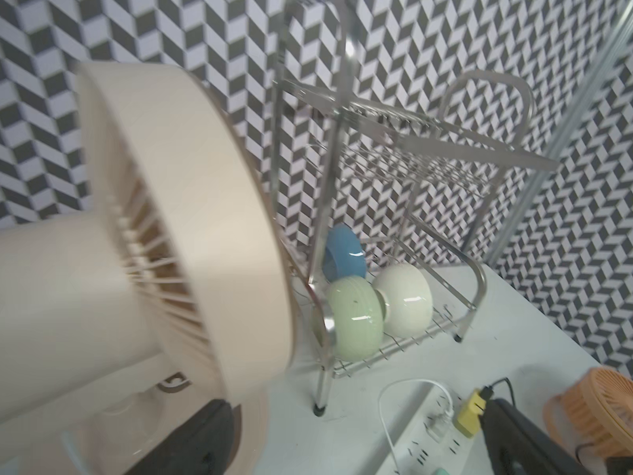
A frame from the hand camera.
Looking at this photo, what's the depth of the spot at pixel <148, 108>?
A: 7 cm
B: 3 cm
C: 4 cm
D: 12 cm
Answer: D
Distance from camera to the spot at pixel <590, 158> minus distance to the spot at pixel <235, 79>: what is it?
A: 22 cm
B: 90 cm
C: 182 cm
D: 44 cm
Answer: A
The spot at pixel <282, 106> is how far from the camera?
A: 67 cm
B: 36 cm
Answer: B
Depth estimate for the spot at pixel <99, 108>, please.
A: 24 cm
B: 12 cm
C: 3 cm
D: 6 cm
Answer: B
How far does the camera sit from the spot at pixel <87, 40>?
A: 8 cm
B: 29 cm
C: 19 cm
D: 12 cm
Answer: B
